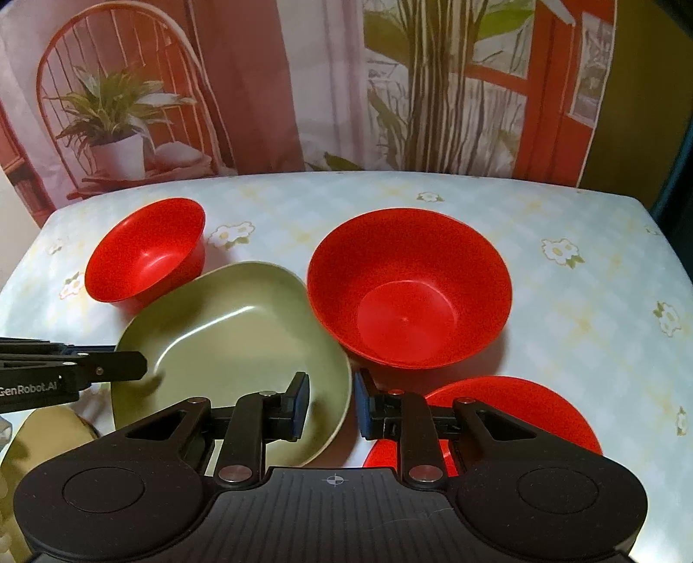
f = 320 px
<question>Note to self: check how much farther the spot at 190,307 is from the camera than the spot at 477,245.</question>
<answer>About 3.2 centimetres</answer>
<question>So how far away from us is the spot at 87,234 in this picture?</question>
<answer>About 34.4 centimetres</answer>
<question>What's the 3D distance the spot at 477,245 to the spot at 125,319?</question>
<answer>About 28.4 centimetres</answer>
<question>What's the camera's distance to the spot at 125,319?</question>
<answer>About 24.4 centimetres</answer>
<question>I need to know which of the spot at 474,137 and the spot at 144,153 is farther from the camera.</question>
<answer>The spot at 144,153</answer>
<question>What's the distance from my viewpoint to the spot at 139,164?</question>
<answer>About 44.5 centimetres</answer>
